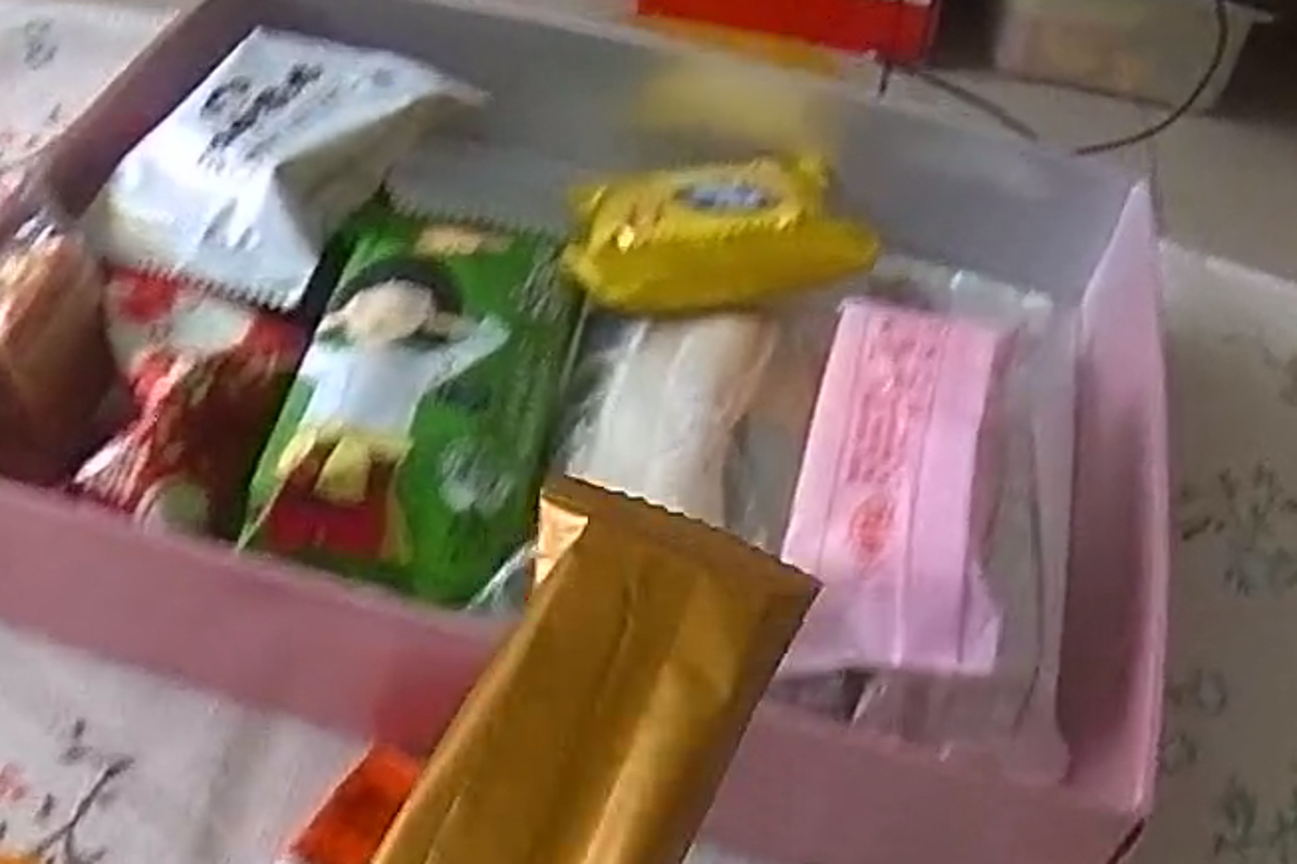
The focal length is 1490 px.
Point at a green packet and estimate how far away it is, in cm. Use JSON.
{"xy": [424, 416], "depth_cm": 26.7}
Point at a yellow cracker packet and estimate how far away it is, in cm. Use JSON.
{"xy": [721, 237], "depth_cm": 29.3}
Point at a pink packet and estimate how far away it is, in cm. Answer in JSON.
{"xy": [898, 451], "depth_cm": 25.5}
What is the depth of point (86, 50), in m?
0.42
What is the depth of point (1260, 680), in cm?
29.2
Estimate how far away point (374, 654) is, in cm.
25.4
